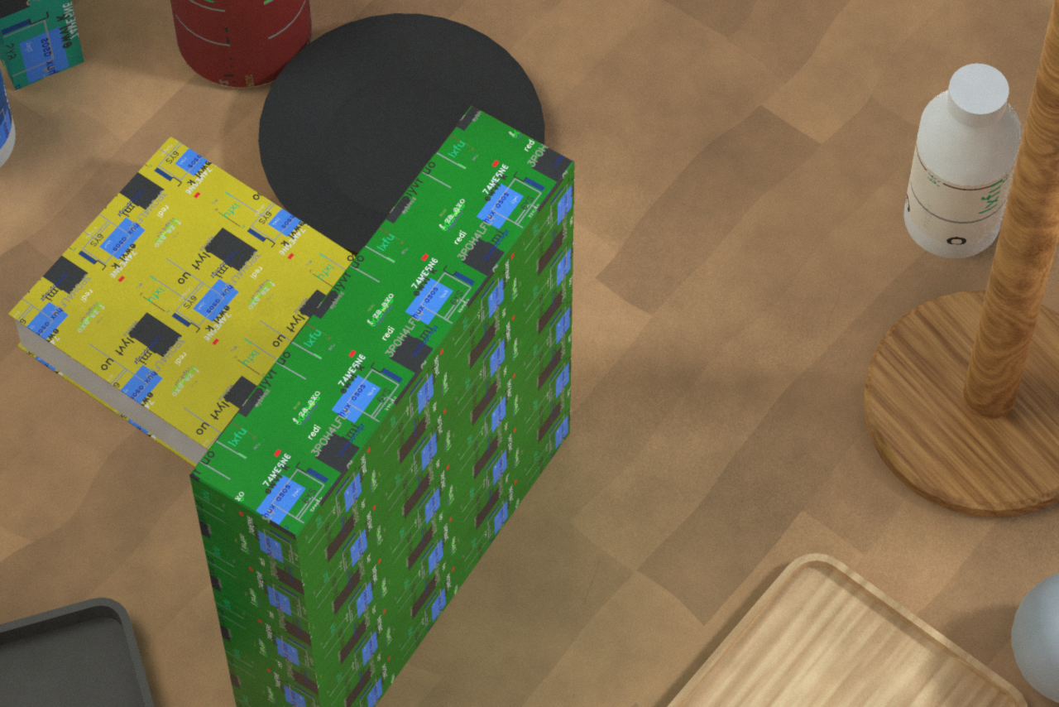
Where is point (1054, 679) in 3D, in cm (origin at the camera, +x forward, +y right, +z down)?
(167.9, 25.3, 15.7)

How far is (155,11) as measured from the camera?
191.6 centimetres

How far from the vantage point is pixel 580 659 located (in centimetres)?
173.4

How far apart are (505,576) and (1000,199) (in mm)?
324

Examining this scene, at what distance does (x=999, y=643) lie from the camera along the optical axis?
1.737 meters

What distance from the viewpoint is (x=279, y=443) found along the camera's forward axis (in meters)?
1.488

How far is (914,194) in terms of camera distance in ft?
5.956

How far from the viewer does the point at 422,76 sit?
6.200 ft

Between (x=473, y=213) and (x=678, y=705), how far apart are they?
12.04 inches

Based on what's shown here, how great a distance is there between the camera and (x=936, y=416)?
1.781 metres

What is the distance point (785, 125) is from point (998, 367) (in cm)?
22.0

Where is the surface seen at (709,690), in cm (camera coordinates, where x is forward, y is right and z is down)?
(172.2, 8.9, 16.7)

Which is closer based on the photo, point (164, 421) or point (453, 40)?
point (164, 421)

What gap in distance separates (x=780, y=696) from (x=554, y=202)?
30.8 cm

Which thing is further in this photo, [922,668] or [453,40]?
[453,40]

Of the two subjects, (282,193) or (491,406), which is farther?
(282,193)

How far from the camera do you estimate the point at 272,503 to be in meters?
1.475
